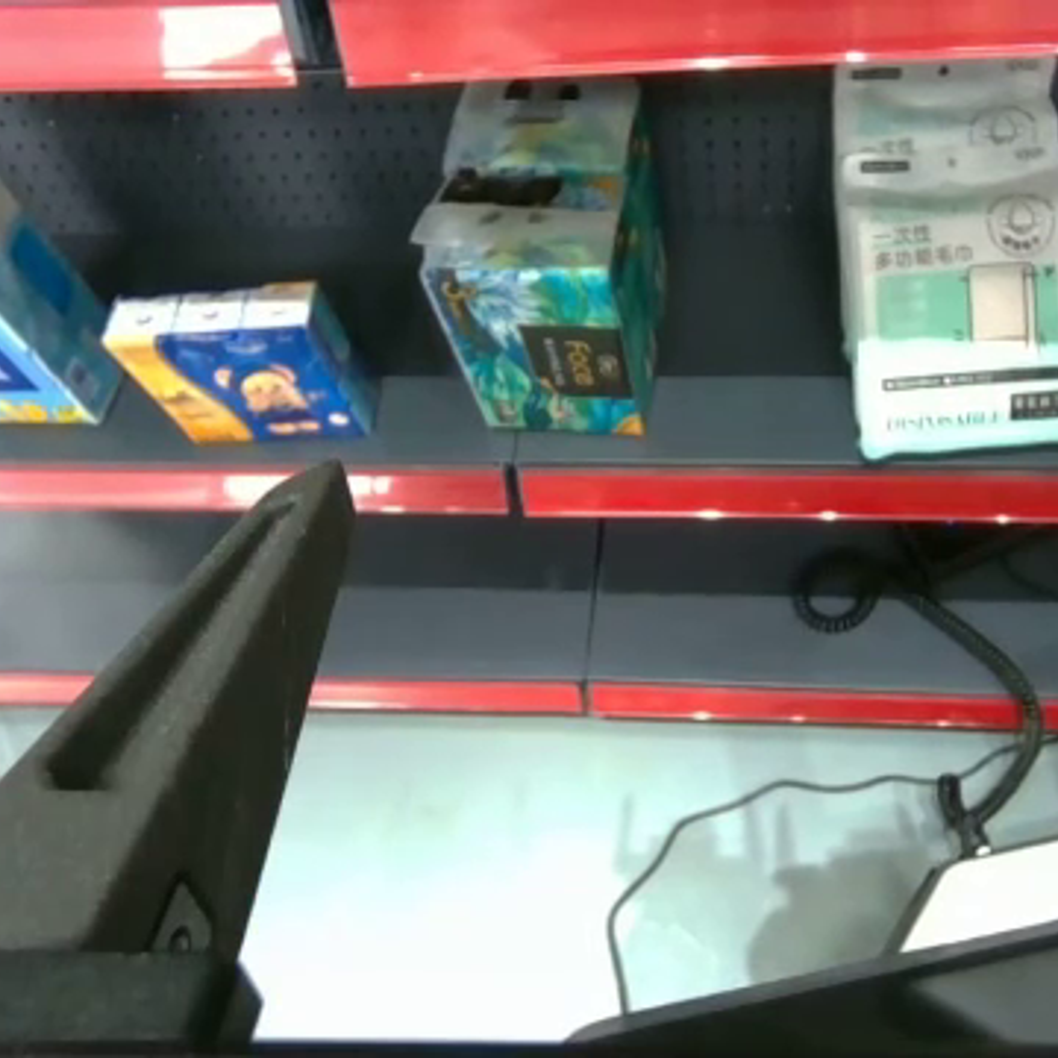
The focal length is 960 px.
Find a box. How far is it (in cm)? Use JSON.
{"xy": [236, 354], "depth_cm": 69.7}
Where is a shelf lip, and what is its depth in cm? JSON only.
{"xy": [230, 45], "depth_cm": 44.4}
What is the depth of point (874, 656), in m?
1.06
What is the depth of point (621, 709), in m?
1.08
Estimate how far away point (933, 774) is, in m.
1.13
